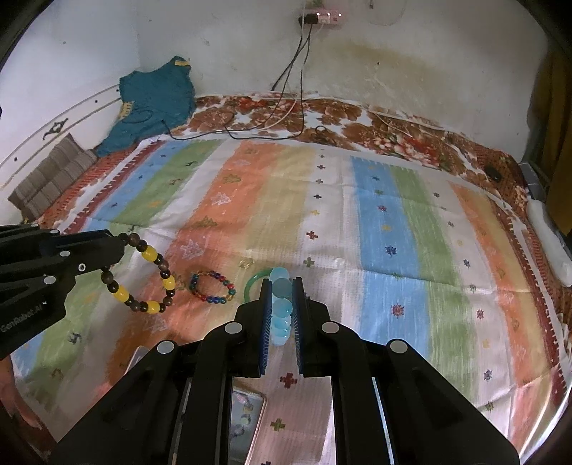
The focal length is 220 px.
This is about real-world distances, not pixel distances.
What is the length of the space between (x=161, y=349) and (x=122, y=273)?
32.4 centimetres

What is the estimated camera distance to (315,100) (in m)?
0.776

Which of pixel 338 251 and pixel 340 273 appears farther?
pixel 338 251

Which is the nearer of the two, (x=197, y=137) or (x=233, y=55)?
(x=197, y=137)

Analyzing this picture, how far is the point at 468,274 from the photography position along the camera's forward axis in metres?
0.314

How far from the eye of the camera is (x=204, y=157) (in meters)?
0.539

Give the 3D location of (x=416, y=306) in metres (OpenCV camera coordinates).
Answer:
(0.198, 0.109, 0.277)

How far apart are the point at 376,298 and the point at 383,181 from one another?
1.092 ft

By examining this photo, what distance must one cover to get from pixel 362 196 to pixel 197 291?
37.3 centimetres

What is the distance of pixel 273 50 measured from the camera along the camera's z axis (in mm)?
683

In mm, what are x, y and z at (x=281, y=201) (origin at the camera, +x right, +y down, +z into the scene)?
(-7, -64, 428)

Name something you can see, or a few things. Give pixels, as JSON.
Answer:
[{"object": "pale blue bead bracelet", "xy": [281, 308]}, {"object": "multicoloured bead bracelet", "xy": [213, 287]}]

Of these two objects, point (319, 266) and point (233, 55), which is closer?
point (319, 266)

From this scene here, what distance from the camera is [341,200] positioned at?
43.6cm

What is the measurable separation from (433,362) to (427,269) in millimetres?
163

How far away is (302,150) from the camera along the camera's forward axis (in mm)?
577

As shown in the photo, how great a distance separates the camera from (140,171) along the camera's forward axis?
504 mm

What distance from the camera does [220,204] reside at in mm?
416
